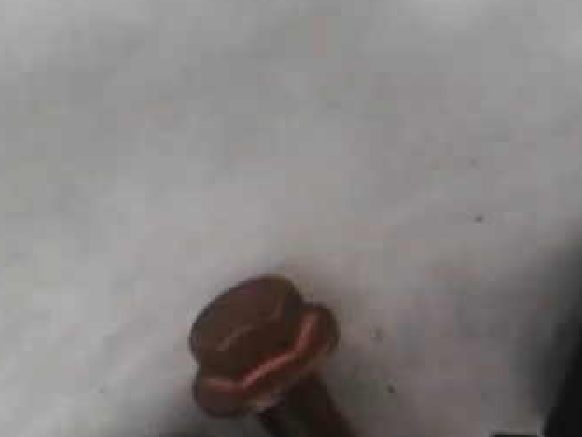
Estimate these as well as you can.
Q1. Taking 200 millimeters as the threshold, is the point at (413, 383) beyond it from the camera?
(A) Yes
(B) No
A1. B

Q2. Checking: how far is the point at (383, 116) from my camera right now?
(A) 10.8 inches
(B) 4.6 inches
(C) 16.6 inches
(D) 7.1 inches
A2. B

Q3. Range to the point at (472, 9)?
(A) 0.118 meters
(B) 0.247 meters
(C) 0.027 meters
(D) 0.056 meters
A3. A

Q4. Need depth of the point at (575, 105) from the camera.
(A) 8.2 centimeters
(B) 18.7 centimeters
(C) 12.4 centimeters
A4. C

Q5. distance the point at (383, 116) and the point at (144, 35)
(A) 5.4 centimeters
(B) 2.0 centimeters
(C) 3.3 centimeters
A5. C

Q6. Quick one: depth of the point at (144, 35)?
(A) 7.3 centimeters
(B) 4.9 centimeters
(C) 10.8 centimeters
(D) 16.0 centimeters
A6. C

